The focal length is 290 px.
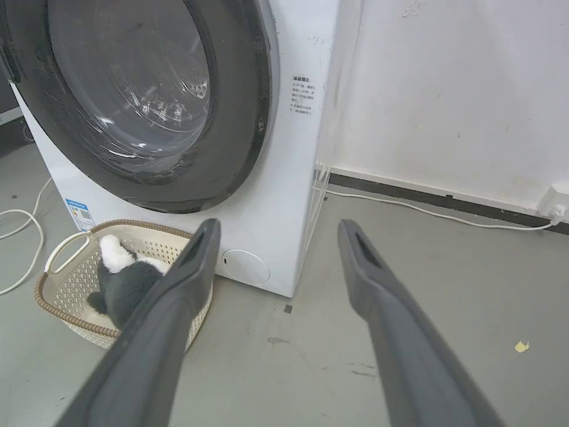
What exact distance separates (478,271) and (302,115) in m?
0.707

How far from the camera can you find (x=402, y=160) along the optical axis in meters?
0.946

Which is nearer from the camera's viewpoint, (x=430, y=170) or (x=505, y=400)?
(x=505, y=400)

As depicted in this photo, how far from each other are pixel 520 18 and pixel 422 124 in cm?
31.3

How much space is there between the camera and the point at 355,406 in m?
0.532

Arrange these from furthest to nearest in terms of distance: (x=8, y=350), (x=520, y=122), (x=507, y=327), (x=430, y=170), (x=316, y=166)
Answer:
(x=430, y=170) → (x=520, y=122) → (x=507, y=327) → (x=8, y=350) → (x=316, y=166)

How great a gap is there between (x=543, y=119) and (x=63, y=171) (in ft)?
3.951

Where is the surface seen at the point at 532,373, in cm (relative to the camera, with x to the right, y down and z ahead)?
(50.6, 32.7, 59.6)

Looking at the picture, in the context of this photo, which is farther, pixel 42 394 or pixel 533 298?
pixel 533 298

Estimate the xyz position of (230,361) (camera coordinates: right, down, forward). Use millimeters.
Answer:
(-108, 292, 573)

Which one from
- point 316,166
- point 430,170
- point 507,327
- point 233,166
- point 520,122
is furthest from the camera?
point 430,170

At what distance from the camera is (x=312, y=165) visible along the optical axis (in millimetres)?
437

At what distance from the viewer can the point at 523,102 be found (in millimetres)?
766

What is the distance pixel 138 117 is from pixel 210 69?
252 mm

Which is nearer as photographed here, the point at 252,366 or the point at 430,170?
the point at 252,366

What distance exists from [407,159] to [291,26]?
2.348 feet

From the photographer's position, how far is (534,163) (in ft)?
2.778

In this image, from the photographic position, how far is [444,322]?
0.677 m

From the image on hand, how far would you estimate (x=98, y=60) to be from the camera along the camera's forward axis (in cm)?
46.9

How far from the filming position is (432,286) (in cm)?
75.7

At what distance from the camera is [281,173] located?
1.509ft

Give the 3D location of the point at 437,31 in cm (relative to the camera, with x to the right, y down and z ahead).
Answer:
(38.0, -45.2, 72.3)

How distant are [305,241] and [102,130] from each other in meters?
0.446
